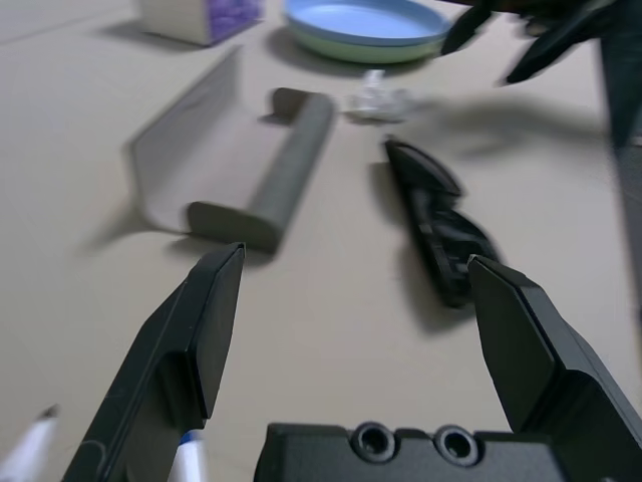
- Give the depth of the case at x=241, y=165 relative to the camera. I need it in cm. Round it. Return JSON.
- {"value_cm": 29}
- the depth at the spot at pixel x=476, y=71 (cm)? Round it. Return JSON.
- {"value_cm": 46}
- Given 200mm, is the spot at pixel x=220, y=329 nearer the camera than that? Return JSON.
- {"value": true}
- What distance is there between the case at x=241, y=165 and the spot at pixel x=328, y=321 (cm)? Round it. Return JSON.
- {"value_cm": 15}
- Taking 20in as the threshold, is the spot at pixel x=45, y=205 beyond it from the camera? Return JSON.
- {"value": false}
